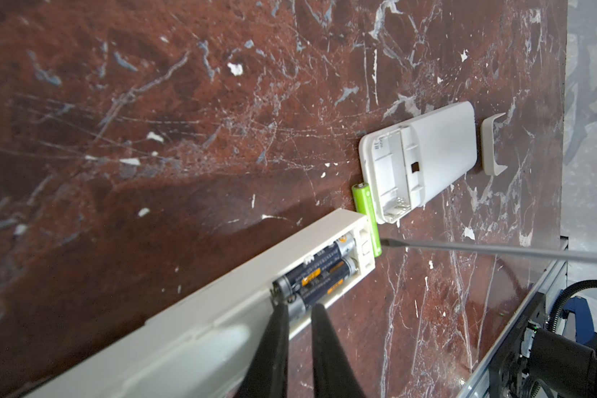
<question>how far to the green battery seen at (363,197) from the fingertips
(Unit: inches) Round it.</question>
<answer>3 inches</answer>
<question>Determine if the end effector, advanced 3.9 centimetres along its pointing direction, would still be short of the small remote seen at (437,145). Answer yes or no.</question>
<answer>Yes</answer>
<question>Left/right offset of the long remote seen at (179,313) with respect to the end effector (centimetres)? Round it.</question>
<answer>Left: 4 centimetres</answer>
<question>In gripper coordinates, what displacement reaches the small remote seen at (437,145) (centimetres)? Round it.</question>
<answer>Right: 10 centimetres / up: 3 centimetres / forward: 10 centimetres</answer>
